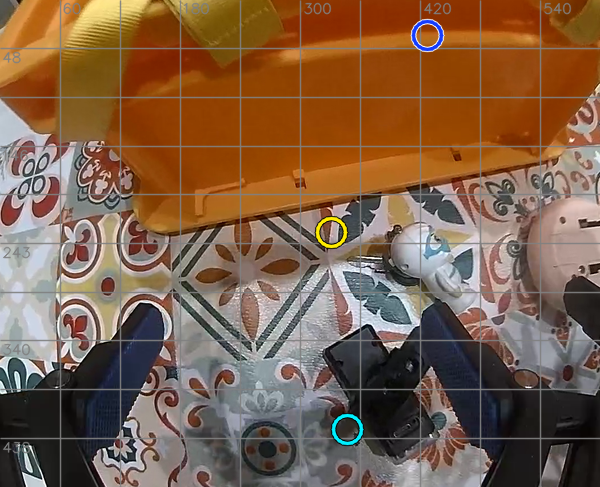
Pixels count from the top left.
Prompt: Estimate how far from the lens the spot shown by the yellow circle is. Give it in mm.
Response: 199

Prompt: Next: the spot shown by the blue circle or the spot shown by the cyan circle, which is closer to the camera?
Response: spot shown by the blue circle

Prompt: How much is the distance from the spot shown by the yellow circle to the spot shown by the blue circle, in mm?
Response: 124

